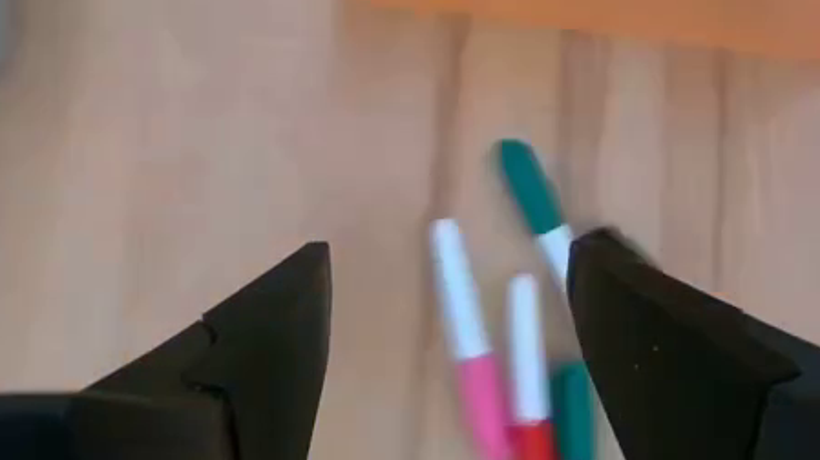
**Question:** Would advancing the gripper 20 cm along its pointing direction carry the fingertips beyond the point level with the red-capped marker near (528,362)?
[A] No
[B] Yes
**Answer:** [B] Yes

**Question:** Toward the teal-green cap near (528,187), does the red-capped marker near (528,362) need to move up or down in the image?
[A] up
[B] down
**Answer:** [A] up

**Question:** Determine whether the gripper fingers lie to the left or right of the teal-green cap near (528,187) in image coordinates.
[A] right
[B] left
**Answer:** [B] left

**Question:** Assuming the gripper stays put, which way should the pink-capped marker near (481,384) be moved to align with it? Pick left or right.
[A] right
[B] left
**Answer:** [B] left

